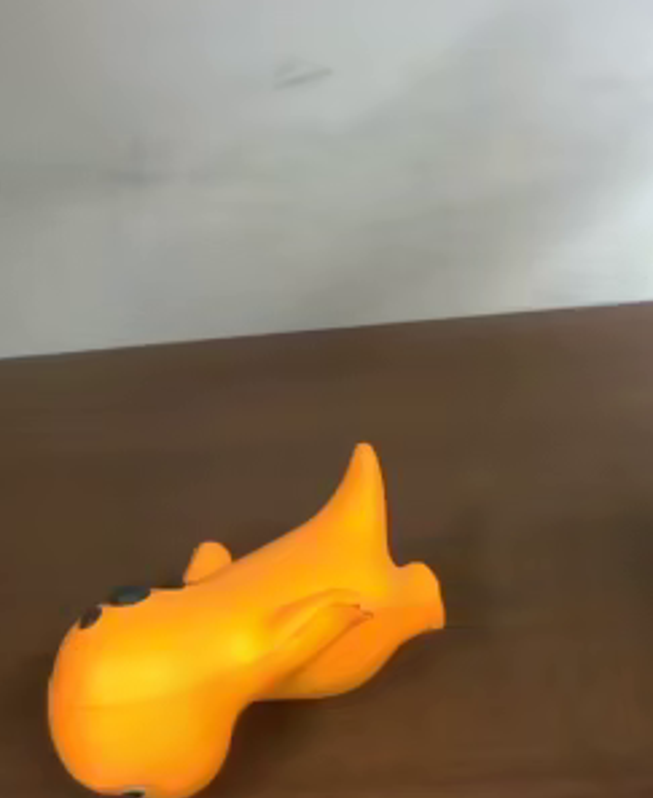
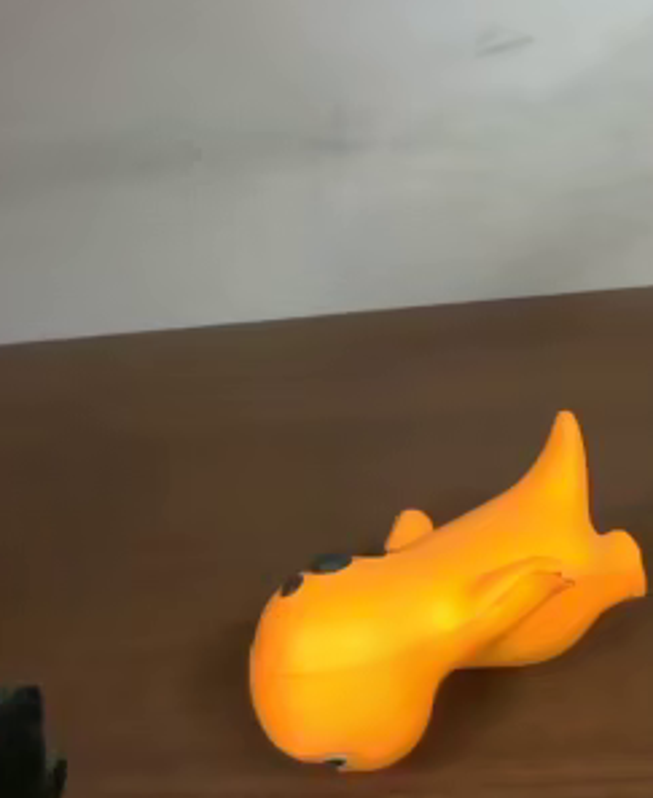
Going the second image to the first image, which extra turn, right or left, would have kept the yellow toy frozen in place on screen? left
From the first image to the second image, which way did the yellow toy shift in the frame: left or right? right
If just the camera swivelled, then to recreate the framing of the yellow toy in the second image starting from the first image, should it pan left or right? left
